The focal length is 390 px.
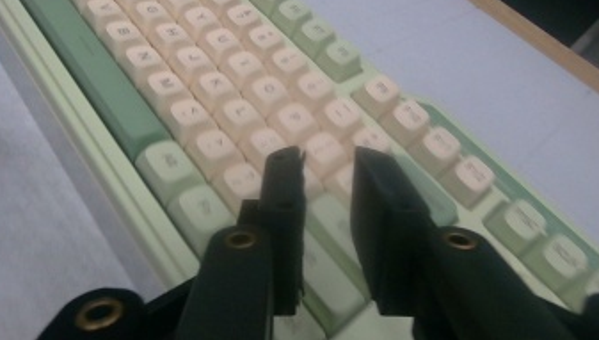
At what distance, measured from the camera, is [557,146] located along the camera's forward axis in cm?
26.1

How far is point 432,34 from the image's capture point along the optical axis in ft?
1.000

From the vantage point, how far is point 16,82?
0.179m

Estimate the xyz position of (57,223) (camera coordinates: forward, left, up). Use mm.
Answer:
(147, 93, -20)

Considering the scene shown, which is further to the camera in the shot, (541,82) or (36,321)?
(541,82)

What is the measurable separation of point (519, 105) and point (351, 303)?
8.84 inches

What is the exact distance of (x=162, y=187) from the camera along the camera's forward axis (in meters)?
0.138

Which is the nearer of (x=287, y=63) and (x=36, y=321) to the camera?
(x=36, y=321)

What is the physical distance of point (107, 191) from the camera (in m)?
0.146

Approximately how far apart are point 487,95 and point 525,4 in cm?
144.5

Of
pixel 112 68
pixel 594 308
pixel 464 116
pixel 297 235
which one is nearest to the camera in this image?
pixel 594 308

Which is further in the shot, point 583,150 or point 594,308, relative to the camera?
point 583,150

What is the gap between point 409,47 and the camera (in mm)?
286

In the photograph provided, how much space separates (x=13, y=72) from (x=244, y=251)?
0.180 meters

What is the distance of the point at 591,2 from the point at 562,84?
131.2cm

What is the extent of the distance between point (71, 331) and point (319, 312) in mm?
84

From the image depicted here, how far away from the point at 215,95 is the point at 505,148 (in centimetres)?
18.6

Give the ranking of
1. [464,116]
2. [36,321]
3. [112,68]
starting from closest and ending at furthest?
[36,321]
[112,68]
[464,116]

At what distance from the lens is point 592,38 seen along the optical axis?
1.301 m

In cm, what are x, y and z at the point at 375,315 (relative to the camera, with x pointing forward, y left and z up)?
(13.3, -2.6, -5.0)

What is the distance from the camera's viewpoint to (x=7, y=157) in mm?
157

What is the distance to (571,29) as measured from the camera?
1336mm

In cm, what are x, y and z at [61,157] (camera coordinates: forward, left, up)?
(16.3, 10.1, 0.5)
